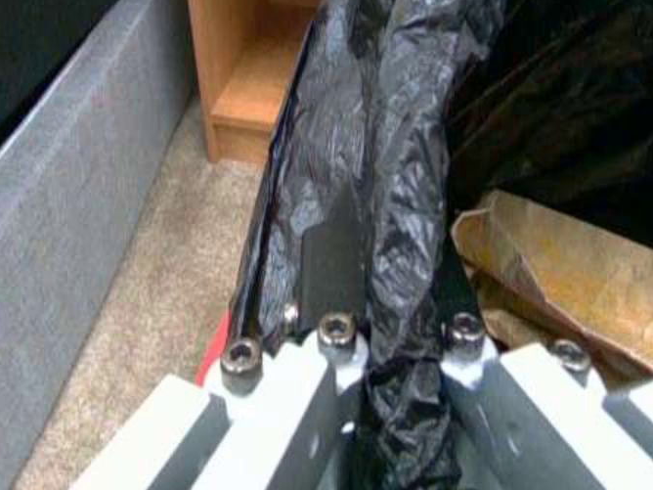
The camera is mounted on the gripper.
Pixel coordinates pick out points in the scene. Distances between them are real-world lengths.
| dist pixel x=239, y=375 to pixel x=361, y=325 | 26mm |
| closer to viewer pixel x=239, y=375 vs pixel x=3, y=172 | Pixel x=239, y=375 |
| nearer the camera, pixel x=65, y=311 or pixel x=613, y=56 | Pixel x=613, y=56 |
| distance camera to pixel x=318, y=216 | 125mm |
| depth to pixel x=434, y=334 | 96mm |
